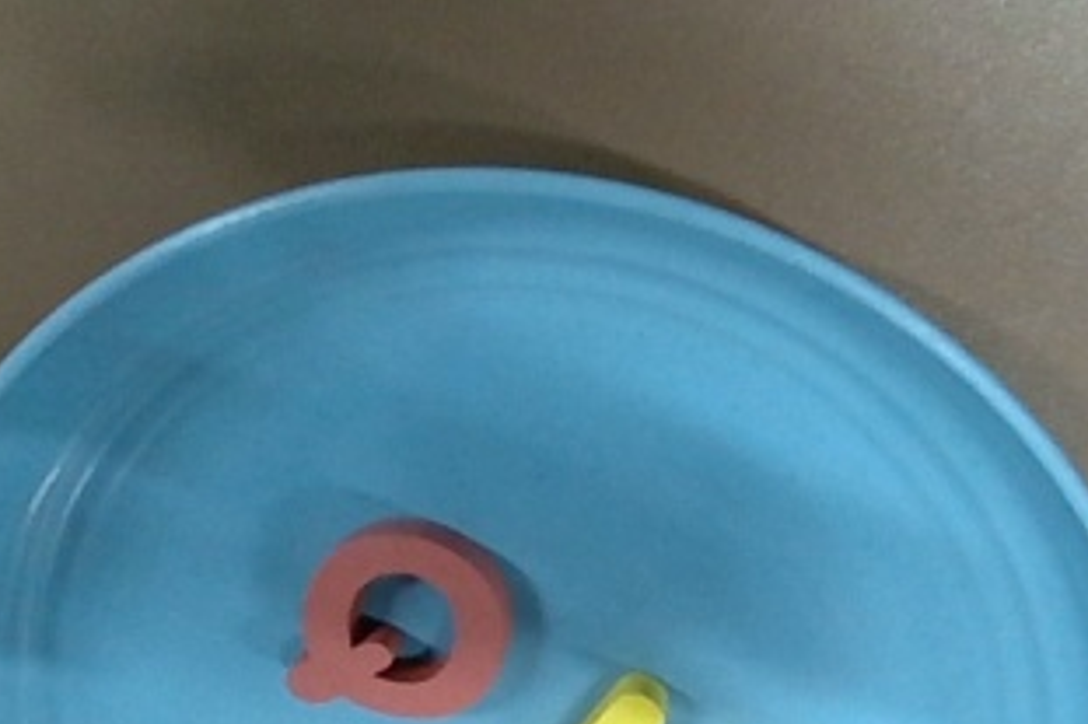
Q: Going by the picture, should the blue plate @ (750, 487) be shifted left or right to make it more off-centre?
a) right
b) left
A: a
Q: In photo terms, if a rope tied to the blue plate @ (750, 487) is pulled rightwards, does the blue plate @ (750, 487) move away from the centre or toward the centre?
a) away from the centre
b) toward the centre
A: a
